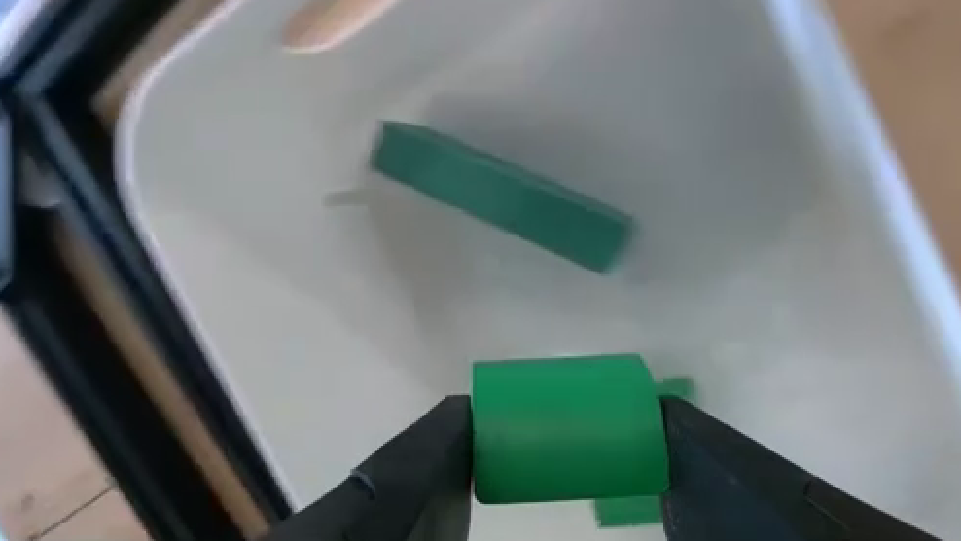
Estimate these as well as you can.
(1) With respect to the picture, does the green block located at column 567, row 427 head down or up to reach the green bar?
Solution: up
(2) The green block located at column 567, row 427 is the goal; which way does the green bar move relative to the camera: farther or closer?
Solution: closer
